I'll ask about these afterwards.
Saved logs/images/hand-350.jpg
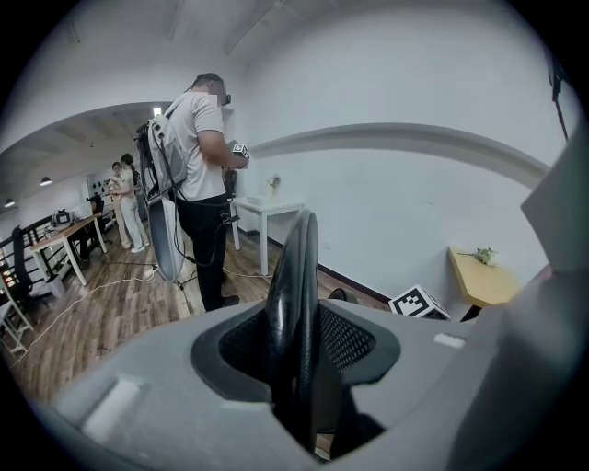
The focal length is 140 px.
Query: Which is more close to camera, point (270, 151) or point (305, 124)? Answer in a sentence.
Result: Between point (270, 151) and point (305, 124), the one more in the foreground is point (305, 124).
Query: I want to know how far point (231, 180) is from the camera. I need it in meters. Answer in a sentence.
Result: In camera coordinates, point (231, 180) has a depth of 2.26 meters.
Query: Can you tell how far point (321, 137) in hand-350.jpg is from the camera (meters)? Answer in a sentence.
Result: Looking through the camera, point (321, 137) in hand-350.jpg is about 1.23 meters away.
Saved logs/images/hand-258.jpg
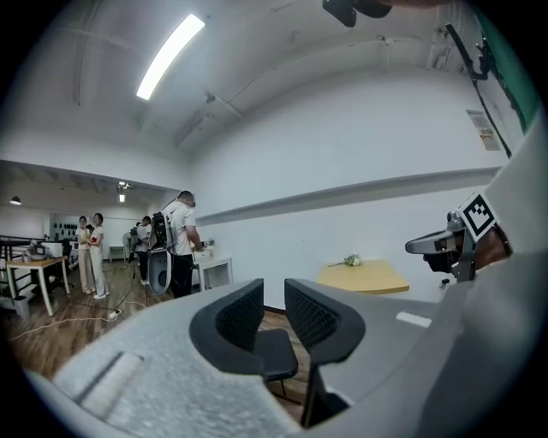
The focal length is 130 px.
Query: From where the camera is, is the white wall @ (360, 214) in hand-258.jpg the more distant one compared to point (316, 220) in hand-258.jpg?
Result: No
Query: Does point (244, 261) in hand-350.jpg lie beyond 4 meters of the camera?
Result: No
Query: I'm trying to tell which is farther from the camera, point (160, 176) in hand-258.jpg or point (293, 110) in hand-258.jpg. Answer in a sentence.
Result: Of point (160, 176) in hand-258.jpg and point (293, 110) in hand-258.jpg, the more remote from the camera is point (160, 176) in hand-258.jpg.
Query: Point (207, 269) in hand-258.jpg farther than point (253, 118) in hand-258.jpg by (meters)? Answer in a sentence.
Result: Measured from the camera, point (207, 269) in hand-258.jpg sits behind point (253, 118) in hand-258.jpg by 0.50 meters.
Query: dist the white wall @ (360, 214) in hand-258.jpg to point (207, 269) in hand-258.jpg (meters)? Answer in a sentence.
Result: Point (207, 269) in hand-258.jpg lies at a distance from the white wall @ (360, 214) in hand-258.jpg of about 2.70 meters.
